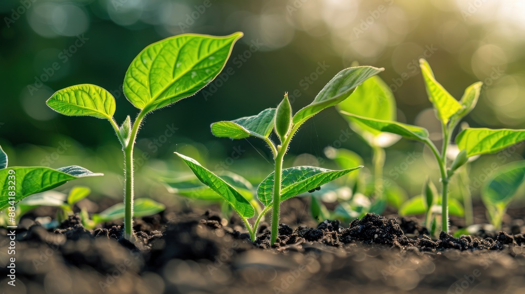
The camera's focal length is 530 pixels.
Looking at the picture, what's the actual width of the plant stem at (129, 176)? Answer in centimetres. 0.4
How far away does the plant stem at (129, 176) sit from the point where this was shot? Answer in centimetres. 25.4
